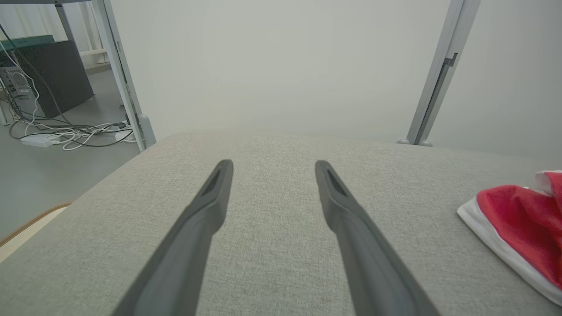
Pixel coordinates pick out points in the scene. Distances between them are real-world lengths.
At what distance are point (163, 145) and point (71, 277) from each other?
0.272 meters

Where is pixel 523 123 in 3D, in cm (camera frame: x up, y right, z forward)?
(7.5, 71.2, 60.5)

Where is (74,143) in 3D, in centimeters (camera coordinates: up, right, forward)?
(3.4, -124.0, 123.5)

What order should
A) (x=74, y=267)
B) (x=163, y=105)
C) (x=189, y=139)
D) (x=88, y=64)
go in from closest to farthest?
(x=74, y=267) < (x=189, y=139) < (x=163, y=105) < (x=88, y=64)

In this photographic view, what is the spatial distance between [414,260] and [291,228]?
0.121m

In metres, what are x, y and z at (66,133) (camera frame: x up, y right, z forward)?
(0.094, -1.322, 1.263)

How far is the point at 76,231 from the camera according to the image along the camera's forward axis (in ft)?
0.763

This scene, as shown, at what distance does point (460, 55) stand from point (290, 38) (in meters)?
0.459

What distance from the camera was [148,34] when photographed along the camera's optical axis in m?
0.694

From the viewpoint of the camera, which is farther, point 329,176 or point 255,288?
point 255,288

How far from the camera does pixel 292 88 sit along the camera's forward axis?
68.8 cm

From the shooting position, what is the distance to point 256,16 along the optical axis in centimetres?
60.5

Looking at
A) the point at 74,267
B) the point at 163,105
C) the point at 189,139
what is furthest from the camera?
the point at 163,105

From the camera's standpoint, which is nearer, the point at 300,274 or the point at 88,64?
the point at 300,274

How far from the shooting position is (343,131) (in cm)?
72.4

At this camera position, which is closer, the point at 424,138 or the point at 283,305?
the point at 283,305

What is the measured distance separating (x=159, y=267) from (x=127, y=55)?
3.078 feet

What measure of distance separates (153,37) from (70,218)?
0.656 m

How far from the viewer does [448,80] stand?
594 mm

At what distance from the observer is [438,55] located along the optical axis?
566 millimetres

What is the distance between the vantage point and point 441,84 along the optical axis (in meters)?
0.605

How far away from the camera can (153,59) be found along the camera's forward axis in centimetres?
73.6

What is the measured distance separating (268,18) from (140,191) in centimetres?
55.1
